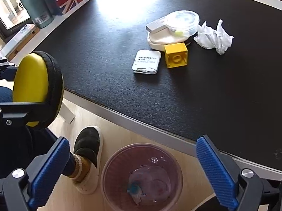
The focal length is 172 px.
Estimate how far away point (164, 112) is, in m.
0.216
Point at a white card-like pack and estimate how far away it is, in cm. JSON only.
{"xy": [146, 61], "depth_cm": 26.2}
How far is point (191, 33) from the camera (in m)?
0.260
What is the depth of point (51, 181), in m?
0.078
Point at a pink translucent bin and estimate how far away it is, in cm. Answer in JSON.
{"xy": [142, 186], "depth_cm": 54.1}
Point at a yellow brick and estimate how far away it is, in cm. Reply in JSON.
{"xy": [176, 56], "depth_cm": 23.9}
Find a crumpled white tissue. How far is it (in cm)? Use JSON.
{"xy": [214, 39], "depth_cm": 22.8}
